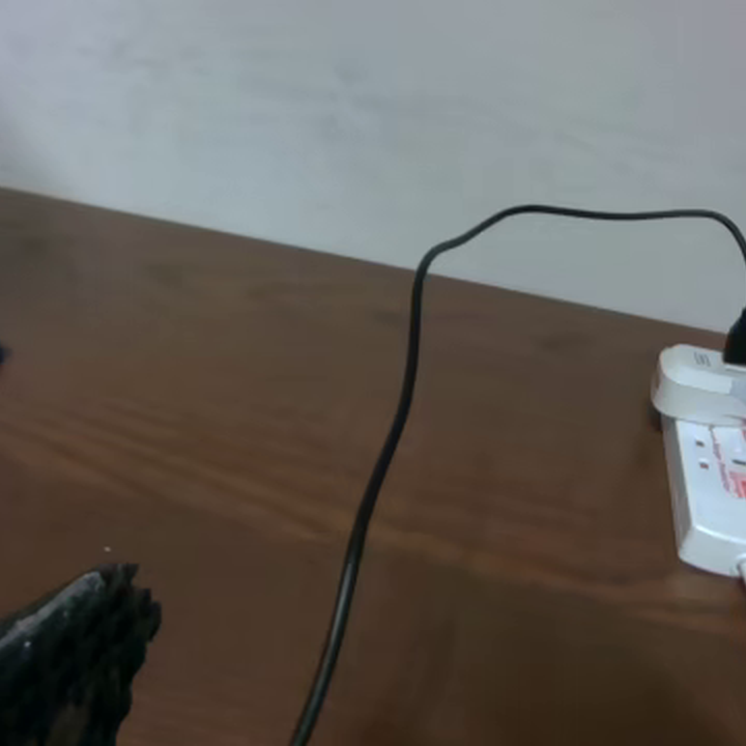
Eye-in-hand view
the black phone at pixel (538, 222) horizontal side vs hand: no black phone in view
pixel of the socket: (732, 467)
